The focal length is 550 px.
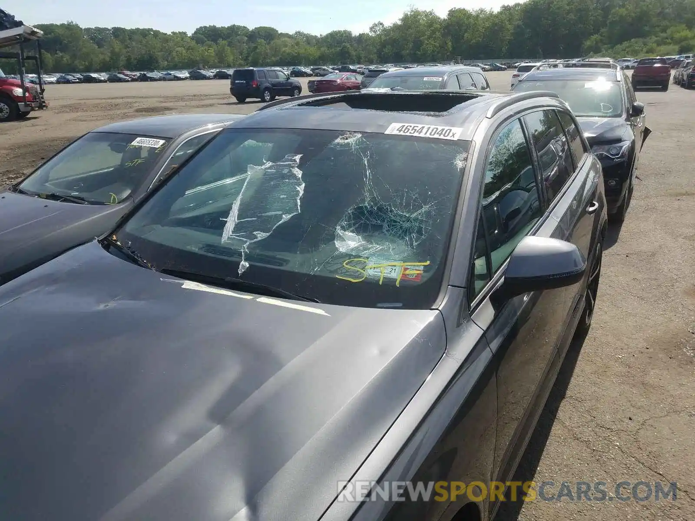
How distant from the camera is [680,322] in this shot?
4234mm

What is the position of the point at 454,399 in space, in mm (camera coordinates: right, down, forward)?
(309, 402, 1593)

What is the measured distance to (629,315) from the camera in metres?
4.39

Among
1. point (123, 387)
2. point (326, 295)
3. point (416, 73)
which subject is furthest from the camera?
point (416, 73)

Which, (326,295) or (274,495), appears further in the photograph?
(326,295)

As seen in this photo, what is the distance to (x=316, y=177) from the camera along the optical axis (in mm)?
2416

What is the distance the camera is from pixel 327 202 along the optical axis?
231 centimetres

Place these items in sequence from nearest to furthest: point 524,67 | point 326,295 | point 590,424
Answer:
1. point 326,295
2. point 590,424
3. point 524,67

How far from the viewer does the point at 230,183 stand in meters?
2.69

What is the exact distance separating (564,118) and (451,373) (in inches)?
109

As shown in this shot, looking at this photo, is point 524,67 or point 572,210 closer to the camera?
point 572,210

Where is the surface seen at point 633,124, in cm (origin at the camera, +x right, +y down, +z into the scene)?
(387, -183, 745)

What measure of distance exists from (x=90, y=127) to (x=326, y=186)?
1671 cm

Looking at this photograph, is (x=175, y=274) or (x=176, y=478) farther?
(x=175, y=274)

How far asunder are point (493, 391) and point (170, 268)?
4.30 ft

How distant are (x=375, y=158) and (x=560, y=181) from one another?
142 centimetres

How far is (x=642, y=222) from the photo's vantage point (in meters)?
6.75

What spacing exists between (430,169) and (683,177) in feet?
27.8

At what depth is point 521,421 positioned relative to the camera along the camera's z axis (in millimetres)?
2207

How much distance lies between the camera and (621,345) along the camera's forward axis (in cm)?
396

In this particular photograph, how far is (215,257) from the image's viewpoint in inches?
87.2

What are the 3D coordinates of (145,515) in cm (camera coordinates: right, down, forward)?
(-43, 55, 118)

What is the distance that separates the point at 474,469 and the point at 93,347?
1.24 metres
